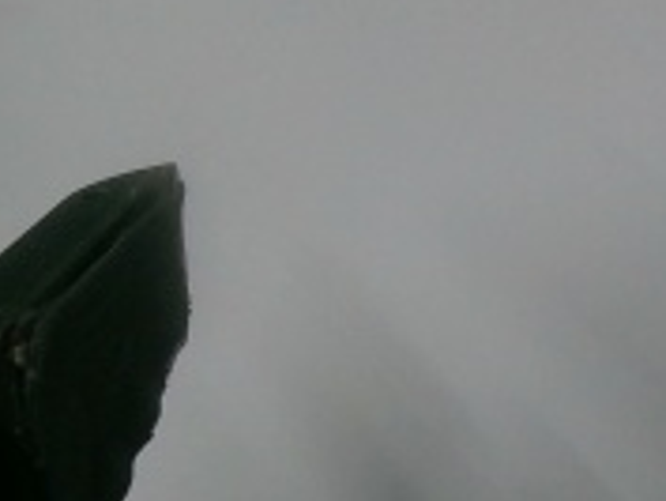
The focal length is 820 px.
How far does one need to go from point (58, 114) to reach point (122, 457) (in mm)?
185

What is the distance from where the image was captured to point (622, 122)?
19.1cm

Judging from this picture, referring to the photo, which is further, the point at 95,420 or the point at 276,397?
the point at 276,397

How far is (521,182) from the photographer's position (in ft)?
0.61

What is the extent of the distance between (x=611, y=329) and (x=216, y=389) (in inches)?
3.15

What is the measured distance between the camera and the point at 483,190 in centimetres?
18.9

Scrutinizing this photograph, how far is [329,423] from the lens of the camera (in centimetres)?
16.1

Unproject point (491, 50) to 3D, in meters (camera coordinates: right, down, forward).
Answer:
(0.044, -0.055, 0.220)

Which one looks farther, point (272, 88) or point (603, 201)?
point (272, 88)

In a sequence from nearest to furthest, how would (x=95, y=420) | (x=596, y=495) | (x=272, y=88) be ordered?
(x=95, y=420) → (x=596, y=495) → (x=272, y=88)

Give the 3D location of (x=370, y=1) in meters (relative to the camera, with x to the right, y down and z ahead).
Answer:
(0.012, -0.077, 0.247)

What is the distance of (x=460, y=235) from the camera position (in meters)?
0.18

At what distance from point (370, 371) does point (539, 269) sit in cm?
4.1

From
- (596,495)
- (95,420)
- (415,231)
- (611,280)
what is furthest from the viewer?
(415,231)

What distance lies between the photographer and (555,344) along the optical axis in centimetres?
15.9

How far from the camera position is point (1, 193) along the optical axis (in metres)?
0.23

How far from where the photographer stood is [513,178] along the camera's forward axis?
0.19 metres

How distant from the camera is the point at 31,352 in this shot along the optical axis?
6.7cm

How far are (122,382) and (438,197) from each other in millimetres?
121

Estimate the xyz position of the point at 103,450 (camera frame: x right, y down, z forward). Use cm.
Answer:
(-2.0, 1.8, 7.8)

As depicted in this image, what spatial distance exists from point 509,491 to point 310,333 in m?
0.05

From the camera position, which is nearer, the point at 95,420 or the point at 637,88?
the point at 95,420
